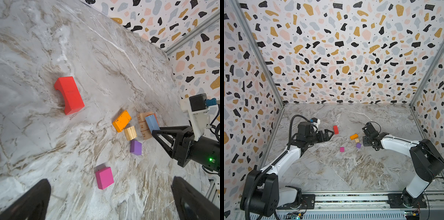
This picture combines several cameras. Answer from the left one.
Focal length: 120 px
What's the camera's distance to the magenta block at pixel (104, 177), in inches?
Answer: 9.6 inches
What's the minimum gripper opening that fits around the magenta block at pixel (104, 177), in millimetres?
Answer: 33 millimetres
